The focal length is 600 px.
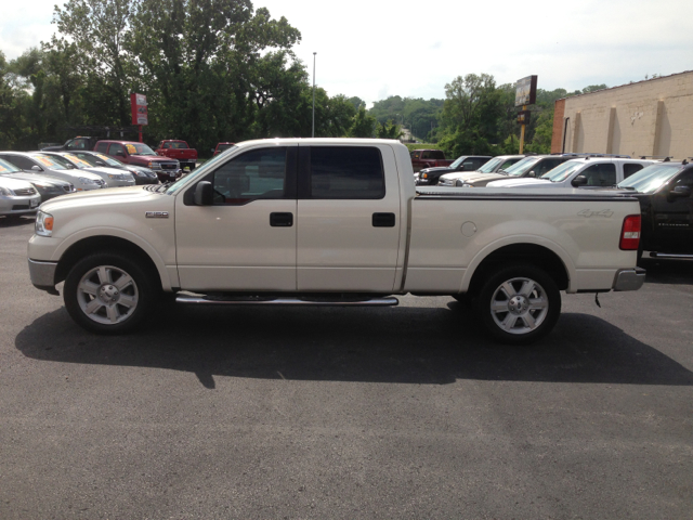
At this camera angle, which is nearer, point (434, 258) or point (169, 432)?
point (169, 432)

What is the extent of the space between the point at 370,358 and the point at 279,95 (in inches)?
2145

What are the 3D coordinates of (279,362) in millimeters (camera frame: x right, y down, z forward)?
(-600, 922, 5410)

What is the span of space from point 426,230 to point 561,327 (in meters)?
2.25

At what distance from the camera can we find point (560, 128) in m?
38.2

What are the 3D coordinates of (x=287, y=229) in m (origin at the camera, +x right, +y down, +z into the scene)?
(-0.56, -0.29, 5.71)

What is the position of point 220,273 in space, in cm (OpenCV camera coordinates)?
(-122, 13, 582)

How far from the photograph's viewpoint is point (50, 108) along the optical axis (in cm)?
5481

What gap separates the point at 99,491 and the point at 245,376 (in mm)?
1861

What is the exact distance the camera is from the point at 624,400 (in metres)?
4.73

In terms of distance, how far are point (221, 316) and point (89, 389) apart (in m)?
2.32

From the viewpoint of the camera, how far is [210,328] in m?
6.42

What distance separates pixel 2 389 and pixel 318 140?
3.48 meters

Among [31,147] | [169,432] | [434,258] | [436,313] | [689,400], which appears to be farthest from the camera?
[31,147]

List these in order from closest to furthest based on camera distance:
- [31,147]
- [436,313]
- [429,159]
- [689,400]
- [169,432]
1. [169,432]
2. [689,400]
3. [436,313]
4. [429,159]
5. [31,147]

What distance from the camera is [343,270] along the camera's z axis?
578 centimetres

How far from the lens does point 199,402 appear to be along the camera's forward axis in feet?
14.7

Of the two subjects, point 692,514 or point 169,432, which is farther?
point 169,432

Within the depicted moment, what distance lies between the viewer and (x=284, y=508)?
10.4 ft

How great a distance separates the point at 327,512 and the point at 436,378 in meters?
2.17

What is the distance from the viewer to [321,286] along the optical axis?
5855 mm

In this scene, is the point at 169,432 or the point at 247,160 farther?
the point at 247,160

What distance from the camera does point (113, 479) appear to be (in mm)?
3396
